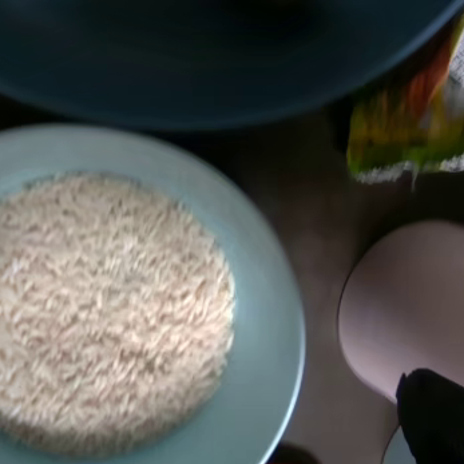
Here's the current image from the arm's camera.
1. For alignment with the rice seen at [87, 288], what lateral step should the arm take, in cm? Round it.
It comes to 3 centimetres to the left.
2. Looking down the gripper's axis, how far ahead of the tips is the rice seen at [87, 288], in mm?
Roughly 48 millimetres.
